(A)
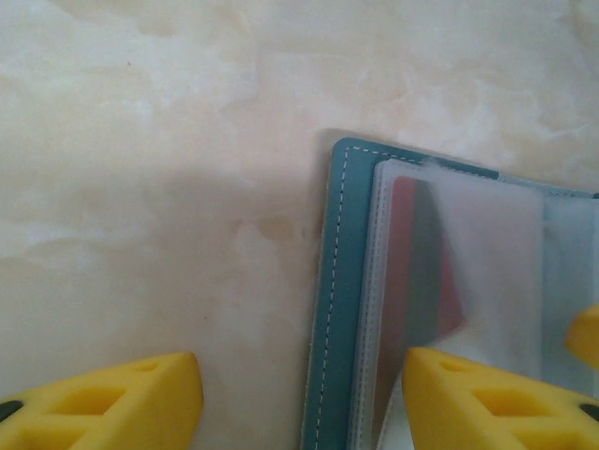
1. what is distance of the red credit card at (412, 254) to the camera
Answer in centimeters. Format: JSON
{"estimate_cm": 10.9}
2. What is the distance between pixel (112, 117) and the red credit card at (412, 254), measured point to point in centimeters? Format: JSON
{"estimate_cm": 8.8}
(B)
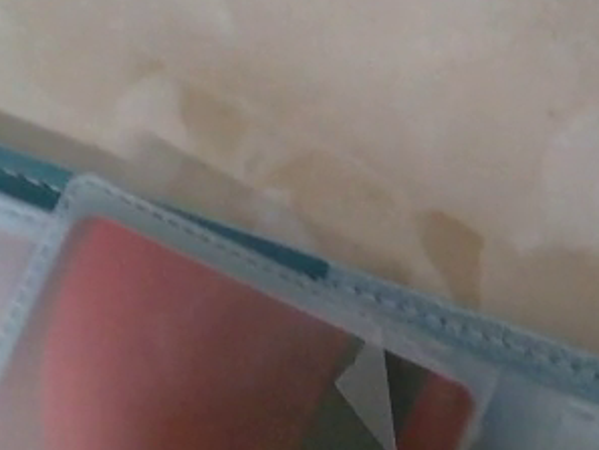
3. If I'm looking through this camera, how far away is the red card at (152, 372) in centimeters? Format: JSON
{"estimate_cm": 10.1}
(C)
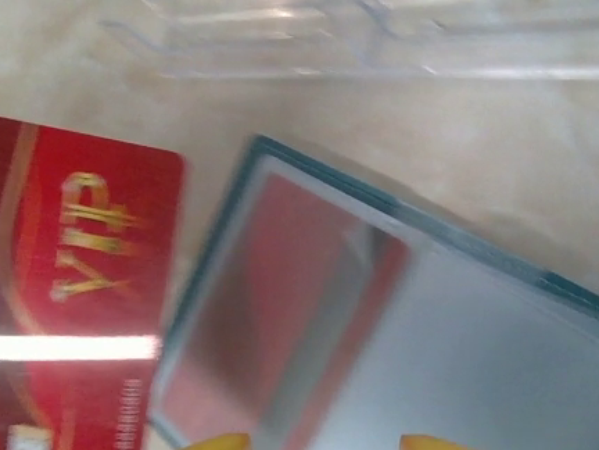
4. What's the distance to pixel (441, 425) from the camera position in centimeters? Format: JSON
{"estimate_cm": 12.3}
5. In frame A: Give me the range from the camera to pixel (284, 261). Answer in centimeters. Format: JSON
{"estimate_cm": 10.2}
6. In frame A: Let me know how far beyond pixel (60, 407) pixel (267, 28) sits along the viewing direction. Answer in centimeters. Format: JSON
{"estimate_cm": 4.1}
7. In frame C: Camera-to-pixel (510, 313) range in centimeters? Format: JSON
{"estimate_cm": 12.0}
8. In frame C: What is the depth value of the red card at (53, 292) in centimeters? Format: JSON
{"estimate_cm": 12.3}
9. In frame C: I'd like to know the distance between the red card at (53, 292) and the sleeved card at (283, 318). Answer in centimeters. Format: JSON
{"estimate_cm": 6.0}
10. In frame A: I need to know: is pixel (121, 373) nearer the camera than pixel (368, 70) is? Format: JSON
{"estimate": true}
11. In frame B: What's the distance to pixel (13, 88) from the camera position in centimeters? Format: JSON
{"estimate_cm": 11.0}
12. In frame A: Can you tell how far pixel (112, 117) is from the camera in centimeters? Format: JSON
{"estimate_cm": 9.1}
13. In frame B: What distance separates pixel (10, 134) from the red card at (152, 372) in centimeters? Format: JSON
{"estimate_cm": 3.8}
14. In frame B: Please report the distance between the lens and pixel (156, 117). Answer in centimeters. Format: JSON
{"estimate_cm": 10.8}
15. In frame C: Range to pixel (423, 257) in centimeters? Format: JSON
{"estimate_cm": 13.6}
